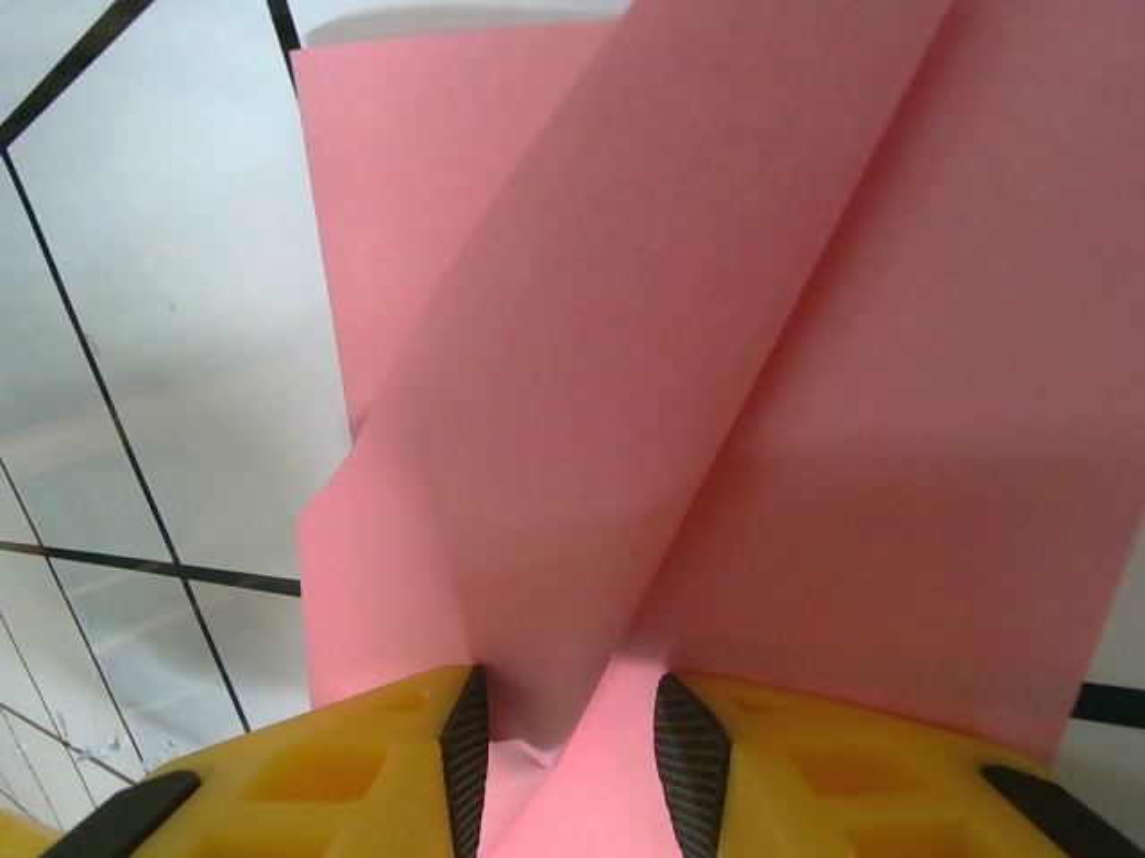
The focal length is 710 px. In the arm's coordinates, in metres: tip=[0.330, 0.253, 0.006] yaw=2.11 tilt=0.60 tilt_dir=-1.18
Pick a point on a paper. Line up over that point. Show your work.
Paper: at (904, 535)
Spot straight below the gripper: (593, 690)
Error right in the picture ≈ 0.033 m
Error up in the picture ≈ 0.032 m
Picture right, in the arm's axes = (cos(yaw), sin(yaw)) = (cos(2.11), sin(2.11)) = (-0.513, 0.858)
Picture up, in the arm's axes = (-sin(yaw), cos(yaw)) = (-0.858, -0.513)
Move = error right × picture right + error up × picture up = 0.033 × (-0.513, 0.858) + 0.032 × (-0.858, -0.513) = (-0.044, 0.012) m
New position = tip + move = (0.330, 0.253) + (-0.044, 0.012) = (0.286, 0.265) m
Length of the move = √((-0.044)² + 0.012²) = 0.046 m
Lined up before moving (within 0.02 m)? 0.046 ≥ 0.02, so no
